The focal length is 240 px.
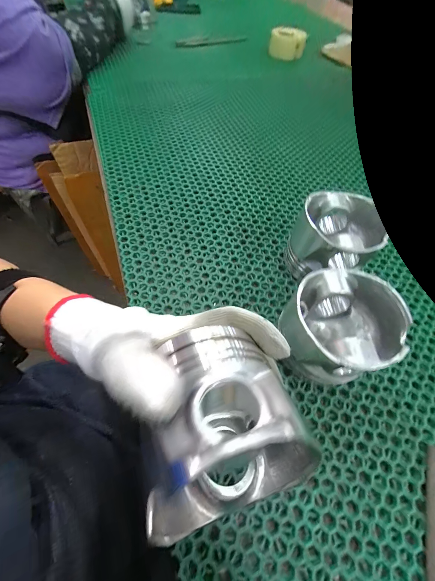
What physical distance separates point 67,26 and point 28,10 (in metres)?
0.062

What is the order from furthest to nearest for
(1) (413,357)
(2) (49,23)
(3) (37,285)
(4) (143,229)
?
(2) (49,23)
(4) (143,229)
(1) (413,357)
(3) (37,285)

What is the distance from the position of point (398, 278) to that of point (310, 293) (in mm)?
166

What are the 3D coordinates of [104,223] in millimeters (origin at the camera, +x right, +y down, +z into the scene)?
(-389, -232, 815)

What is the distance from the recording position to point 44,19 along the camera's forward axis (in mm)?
426

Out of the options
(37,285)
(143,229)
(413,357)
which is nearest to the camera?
(37,285)

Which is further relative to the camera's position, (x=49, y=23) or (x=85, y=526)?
(x=49, y=23)

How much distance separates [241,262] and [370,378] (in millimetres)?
183

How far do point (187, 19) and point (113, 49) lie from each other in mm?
422

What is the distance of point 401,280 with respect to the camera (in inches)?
11.62

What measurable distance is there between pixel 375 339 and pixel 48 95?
2.553 feet

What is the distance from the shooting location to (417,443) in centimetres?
20.5

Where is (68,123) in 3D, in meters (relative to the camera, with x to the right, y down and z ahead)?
(-0.525, -0.588, 0.832)

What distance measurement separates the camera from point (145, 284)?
27.4 cm

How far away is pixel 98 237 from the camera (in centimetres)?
88.8

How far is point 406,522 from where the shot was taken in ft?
0.588

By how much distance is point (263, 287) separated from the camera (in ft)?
0.916

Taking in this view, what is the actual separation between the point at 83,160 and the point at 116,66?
0.227 meters

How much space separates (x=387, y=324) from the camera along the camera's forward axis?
200 millimetres

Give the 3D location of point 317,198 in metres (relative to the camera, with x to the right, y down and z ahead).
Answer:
(0.112, -0.103, 0.265)

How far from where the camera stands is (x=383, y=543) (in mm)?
172

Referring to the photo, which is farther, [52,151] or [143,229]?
[52,151]

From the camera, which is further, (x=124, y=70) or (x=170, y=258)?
(x=124, y=70)
